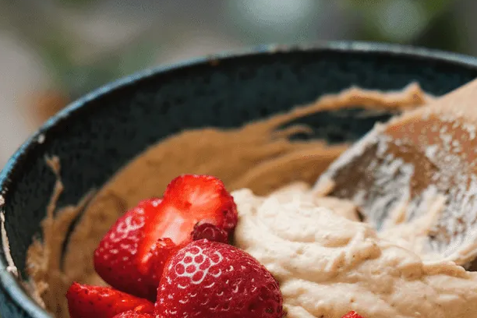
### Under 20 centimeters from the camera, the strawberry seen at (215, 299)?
no

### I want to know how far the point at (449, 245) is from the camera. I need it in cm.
roughly 46.5 centimeters

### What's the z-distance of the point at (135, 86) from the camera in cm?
roughly 47.2 centimeters

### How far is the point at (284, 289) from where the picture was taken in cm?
roughly 43.0 centimeters

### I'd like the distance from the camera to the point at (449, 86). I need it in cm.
roughly 49.0 centimeters

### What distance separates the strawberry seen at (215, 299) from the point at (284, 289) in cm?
roughly 2.9 centimeters

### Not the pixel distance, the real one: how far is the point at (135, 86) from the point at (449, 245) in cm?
roughly 10.8 centimeters

